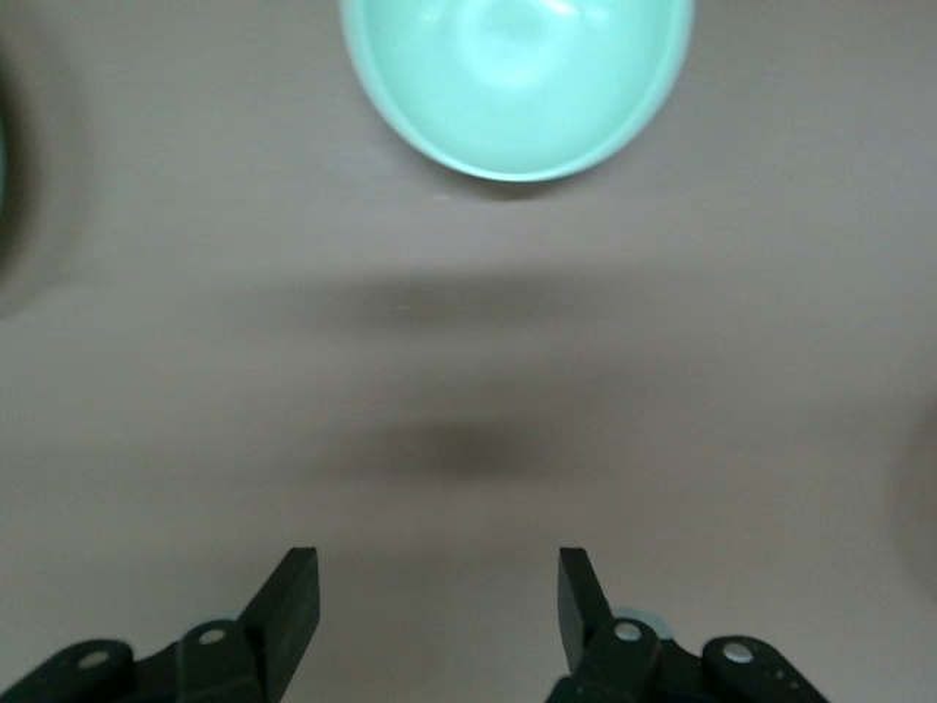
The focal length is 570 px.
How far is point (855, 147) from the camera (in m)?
0.293
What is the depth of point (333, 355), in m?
0.312
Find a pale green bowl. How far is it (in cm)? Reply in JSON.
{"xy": [516, 82], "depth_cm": 27.2}
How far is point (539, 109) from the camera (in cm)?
27.2
